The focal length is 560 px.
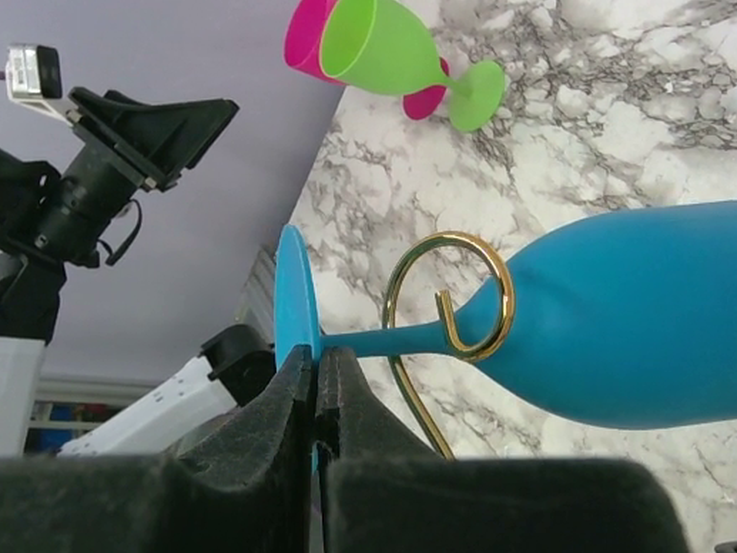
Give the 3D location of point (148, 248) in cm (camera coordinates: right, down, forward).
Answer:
(-33.2, -4.2, 83.4)

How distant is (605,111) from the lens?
462mm

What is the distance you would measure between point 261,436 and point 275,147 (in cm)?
79.9

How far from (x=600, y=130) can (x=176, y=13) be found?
0.531 m

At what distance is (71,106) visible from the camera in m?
0.440

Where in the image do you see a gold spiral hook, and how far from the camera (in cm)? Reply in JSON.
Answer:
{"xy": [448, 238], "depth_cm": 17.5}

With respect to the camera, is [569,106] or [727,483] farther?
[569,106]

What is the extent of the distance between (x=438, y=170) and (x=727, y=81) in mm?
280

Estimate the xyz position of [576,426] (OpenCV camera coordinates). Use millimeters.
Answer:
(160, 116, 434)

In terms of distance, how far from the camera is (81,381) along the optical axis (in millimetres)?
888

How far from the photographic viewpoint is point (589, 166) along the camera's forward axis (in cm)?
46.5

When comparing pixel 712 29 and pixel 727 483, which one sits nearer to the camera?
pixel 727 483

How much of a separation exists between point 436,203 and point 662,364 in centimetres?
45.0

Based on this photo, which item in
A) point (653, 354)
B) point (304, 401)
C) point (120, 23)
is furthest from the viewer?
point (120, 23)

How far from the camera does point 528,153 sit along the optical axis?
1.697 ft

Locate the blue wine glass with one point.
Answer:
[659,317]

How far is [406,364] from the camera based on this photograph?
0.598 meters

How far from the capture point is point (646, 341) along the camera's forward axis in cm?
16.6

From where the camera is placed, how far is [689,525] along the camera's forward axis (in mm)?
360
